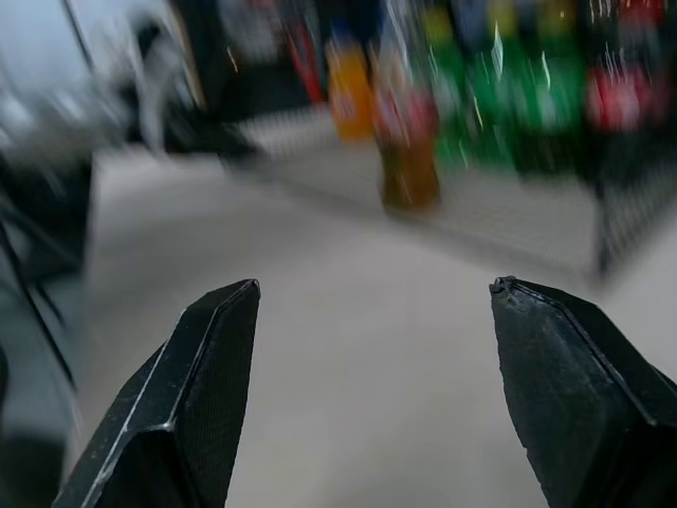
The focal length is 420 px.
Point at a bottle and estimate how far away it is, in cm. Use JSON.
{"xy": [349, 82], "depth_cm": 60.5}
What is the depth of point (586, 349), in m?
0.065
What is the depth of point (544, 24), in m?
0.367
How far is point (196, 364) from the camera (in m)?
0.065
